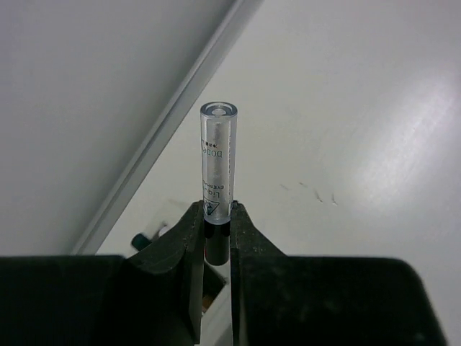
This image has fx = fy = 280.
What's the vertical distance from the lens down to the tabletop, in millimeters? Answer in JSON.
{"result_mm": 336}

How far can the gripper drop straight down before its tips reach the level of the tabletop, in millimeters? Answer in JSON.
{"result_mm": 196}

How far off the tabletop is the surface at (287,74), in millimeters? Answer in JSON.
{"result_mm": 0}

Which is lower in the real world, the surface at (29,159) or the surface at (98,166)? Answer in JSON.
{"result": "surface at (98,166)"}

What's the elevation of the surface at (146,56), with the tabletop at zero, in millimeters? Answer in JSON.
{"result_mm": 50}

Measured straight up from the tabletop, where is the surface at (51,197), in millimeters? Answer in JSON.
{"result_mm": 55}

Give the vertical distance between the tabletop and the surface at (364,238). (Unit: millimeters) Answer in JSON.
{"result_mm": 0}

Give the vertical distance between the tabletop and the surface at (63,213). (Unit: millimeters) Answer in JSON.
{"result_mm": 22}

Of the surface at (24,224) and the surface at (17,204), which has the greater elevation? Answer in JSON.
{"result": "surface at (17,204)"}

